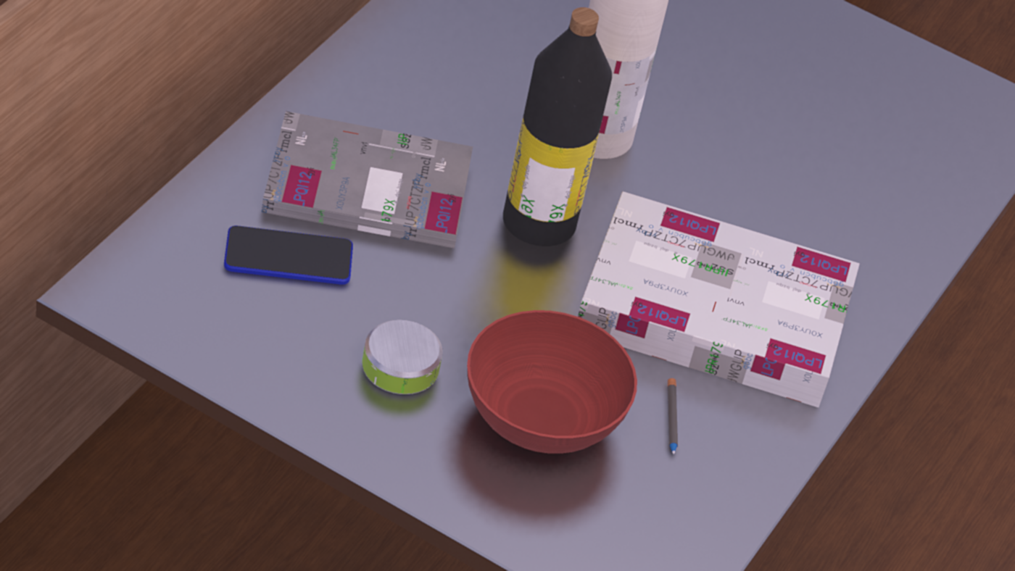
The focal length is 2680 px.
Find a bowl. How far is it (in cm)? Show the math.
Pixel: (550, 380)
Edge pixels: (468, 381), (636, 381)
Apparent span = 636 - 468 = 168 px
Physical span: about 18.1 cm
Depth = focal length * physical span / apparent span = 2680 * 18.1 / 168 = 288.7 cm
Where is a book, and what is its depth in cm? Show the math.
Pixel: (367, 180)
Edge pixels: (273, 161), (463, 197)
Apparent span = sqrt((463 - 273)^2 + (197 - 161)^2) = 193 px
Physical span: about 22.4 cm
Depth = focal length * physical span / apparent span = 2680 * 22.4 / 193 = 311.0 cm
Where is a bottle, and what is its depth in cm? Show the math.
Pixel: (558, 135)
Edge pixels: (522, 118), (598, 134)
Apparent span = sqrt((598 - 522)^2 + (134 - 118)^2) = 78 px
Physical span: about 8.7 cm
Depth = focal length * physical span / apparent span = 2680 * 8.7 / 78 = 298.9 cm
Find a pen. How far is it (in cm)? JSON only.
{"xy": [672, 414], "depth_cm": 292.5}
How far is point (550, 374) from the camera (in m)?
2.938
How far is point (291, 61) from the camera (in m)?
3.609
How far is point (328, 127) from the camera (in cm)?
314.7
